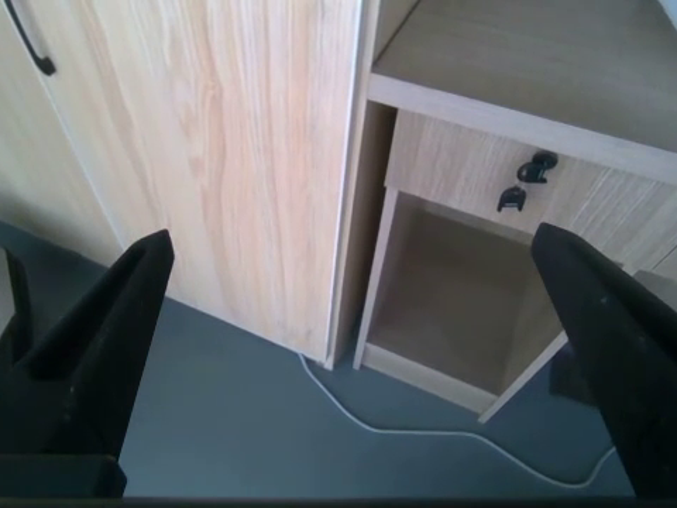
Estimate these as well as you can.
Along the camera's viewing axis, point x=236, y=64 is 460 millimeters out.
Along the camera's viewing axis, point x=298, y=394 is 955 millimeters out.
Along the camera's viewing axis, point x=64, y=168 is 726 millimeters out.
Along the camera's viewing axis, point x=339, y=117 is 467 millimeters out.
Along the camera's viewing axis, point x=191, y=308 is 1059 millimeters out.
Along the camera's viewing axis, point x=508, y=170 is 468 millimeters out.
